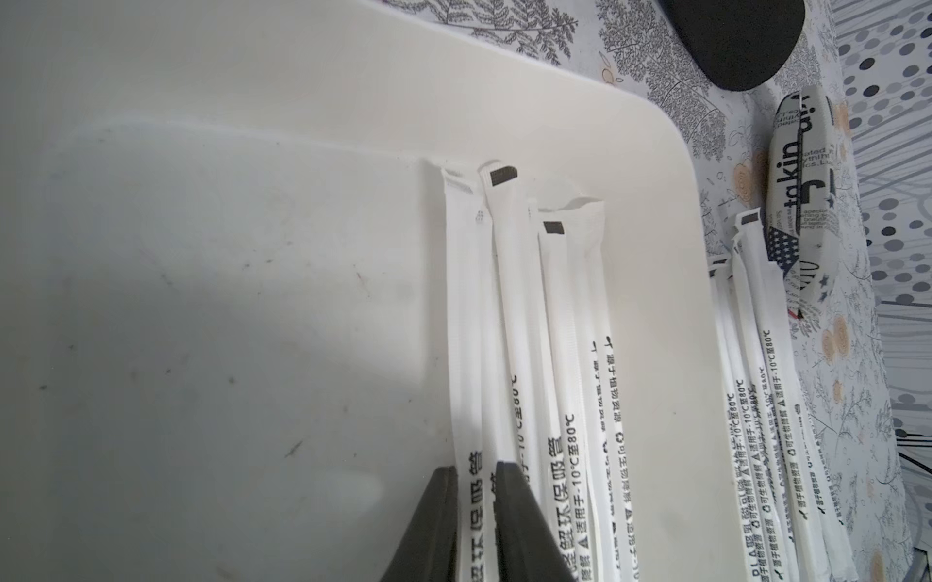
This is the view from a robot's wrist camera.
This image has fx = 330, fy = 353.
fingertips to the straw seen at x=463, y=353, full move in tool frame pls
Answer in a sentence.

In the end effector's own frame, reaching the straw seen at x=463, y=353 takes a move of 2 mm to the left, 25 mm up and 22 mm forward.

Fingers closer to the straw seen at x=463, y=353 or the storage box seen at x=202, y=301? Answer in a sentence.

Of the straw seen at x=463, y=353 and the storage box seen at x=202, y=301, the fingertips are closer to the straw.

